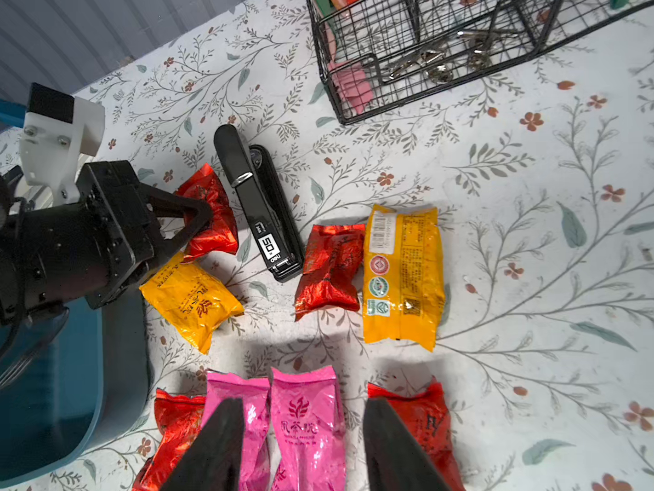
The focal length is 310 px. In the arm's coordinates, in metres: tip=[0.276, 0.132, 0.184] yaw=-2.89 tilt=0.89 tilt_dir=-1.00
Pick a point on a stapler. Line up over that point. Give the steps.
Stapler: pixel (260, 206)
Going straight down, the gripper lands at: (387, 384)
Gap right in the picture: about -0.099 m
Gap up in the picture: about 0.143 m
Picture right, in the arm's axes = (cos(yaw), sin(yaw)) = (cos(-2.89), sin(-2.89)) = (-0.969, -0.249)
Picture up, in the arm's axes = (-sin(yaw), cos(yaw)) = (0.249, -0.969)
Move = gap right * picture right + gap up * picture up = -0.099 * (-0.969, -0.249) + 0.143 * (0.249, -0.969) = (0.132, -0.114) m
Target = tip + move = (0.276, 0.132) + (0.132, -0.114) = (0.408, 0.018) m
Distance to move = sqrt(0.132^2 + (-0.114)^2) = 0.174 m
Lined up before the move (within 0.02 m)? 0.174 >= 0.02, so no
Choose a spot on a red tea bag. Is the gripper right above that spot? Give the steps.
Red tea bag: pixel (219, 236)
Going straight down, the gripper lands at: (387, 384)
Gap right in the picture: about -0.132 m
Gap up in the picture: about 0.113 m
Picture right, in the arm's axes = (cos(yaw), sin(yaw)) = (cos(-2.89), sin(-2.89)) = (-0.969, -0.249)
Picture up, in the arm's axes = (-sin(yaw), cos(yaw)) = (0.249, -0.969)
Move = gap right * picture right + gap up * picture up = -0.132 * (-0.969, -0.249) + 0.113 * (0.249, -0.969) = (0.156, -0.077) m
Target = tip + move = (0.276, 0.132) + (0.156, -0.077) = (0.432, 0.055) m
Distance to move = sqrt(0.156^2 + (-0.077)^2) = 0.174 m
Lined up (within 0.02 m)? 0.174 >= 0.02, so no
